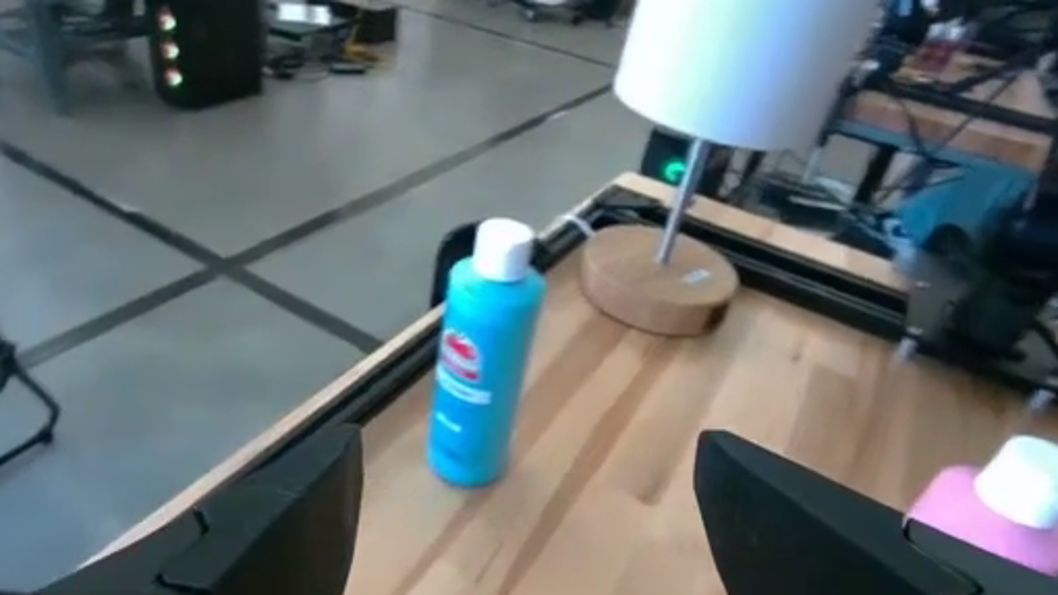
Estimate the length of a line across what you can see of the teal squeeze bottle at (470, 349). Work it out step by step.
Actual size ≈ 4.6 cm
Endpoints: (440, 343), (525, 362)
Apparent size = √((525 − 440)² + (362 − 343)²) = 87 px
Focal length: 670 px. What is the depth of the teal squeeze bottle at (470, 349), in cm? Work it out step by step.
Distance from the camera = focal length × actual size ÷ apparent size = 670 × 4.6 ÷ 87 = 35.4 cm
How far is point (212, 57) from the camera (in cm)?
315.9
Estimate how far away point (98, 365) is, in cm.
169.0
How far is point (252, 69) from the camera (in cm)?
336.8
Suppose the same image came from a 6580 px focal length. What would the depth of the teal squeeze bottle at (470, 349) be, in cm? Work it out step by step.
Distance from the camera = focal length × actual size ÷ apparent size = 6580 × 4.6 ÷ 87 = 347.9 cm
